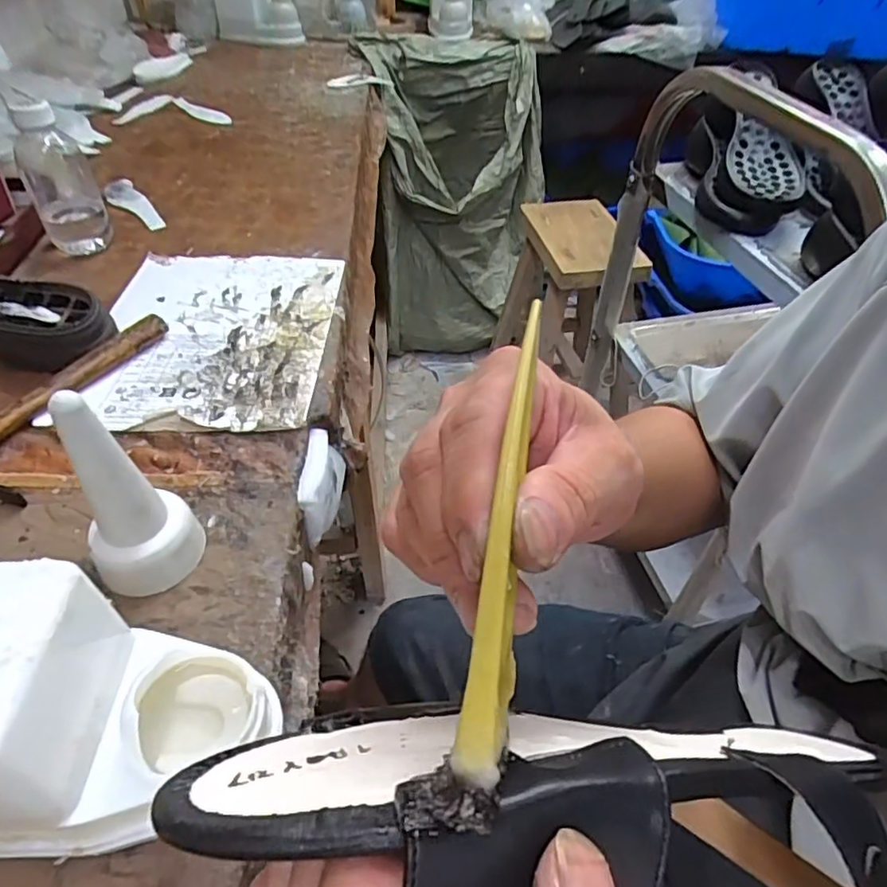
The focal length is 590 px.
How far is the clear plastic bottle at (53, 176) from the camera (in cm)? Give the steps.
Edge pixels: (21, 96), (93, 254)
Real span across the view: about 20.4 cm
Span in the image = sqrt((93 - 21)^2 + (254 - 96)^2) = 174 px
Depth = focal length * real span / span in the image = 590 * 20.4 / 174 = 69.2 cm
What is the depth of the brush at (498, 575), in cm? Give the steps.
Edge pixels: (540, 309), (464, 783)
Real span across the view: about 12.1 cm
Span in the image = sqrt((540 - 464)^2 + (783 - 309)^2) = 480 px
Depth = focal length * real span / span in the image = 590 * 12.1 / 480 = 14.9 cm
